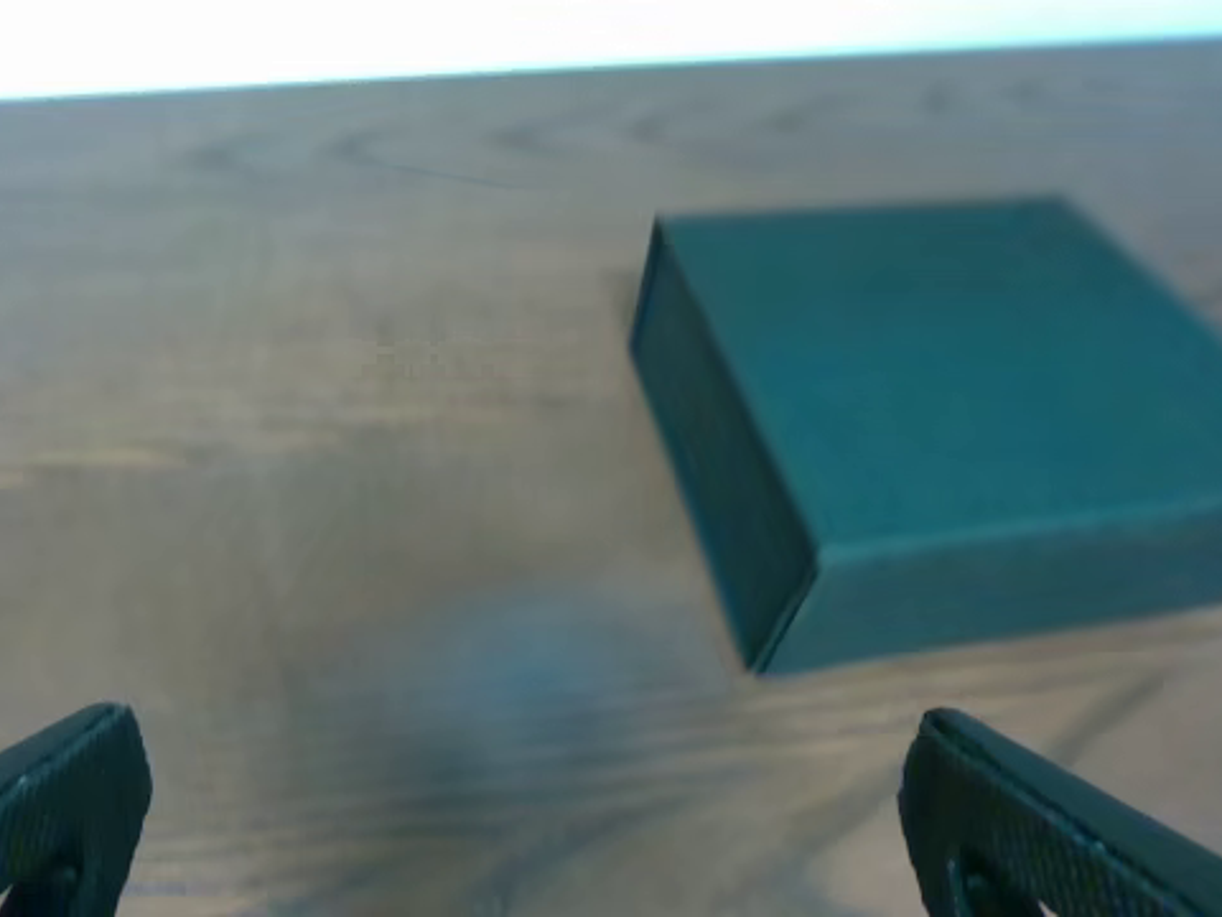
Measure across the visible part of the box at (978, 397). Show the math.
Real size ~ 18.7 cm
Endpoints: (949, 208), (1016, 636)
Size in the image = sqrt((1016 - 949)**2 + (636 - 208)**2) = 433 px
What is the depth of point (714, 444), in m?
0.320
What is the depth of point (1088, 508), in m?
0.260
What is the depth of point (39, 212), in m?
0.474
